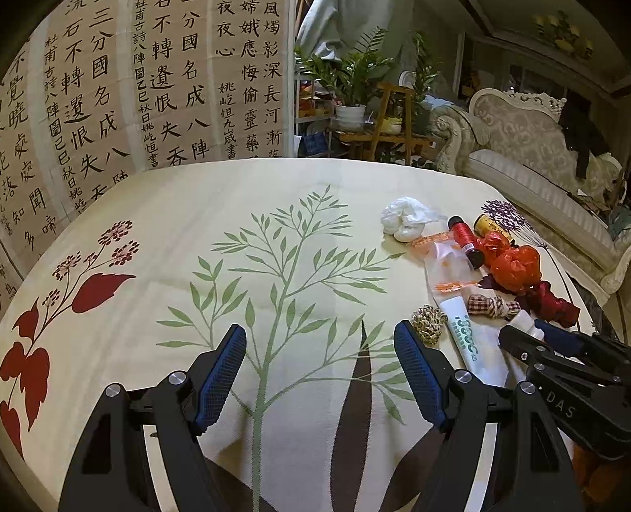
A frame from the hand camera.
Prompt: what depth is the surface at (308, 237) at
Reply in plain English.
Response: Measured from the camera, the surface at (308, 237) is 9 in away.

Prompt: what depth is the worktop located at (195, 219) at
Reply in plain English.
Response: Measured from the camera, the worktop located at (195, 219) is 10 in away.

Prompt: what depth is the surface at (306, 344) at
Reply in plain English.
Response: Measured from the camera, the surface at (306, 344) is 6 in away.

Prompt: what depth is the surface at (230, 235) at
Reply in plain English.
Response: Measured from the camera, the surface at (230, 235) is 9 in away.

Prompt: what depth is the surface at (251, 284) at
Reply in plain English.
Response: Measured from the camera, the surface at (251, 284) is 7 in away.

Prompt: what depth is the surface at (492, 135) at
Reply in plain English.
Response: Measured from the camera, the surface at (492, 135) is 57 in away.

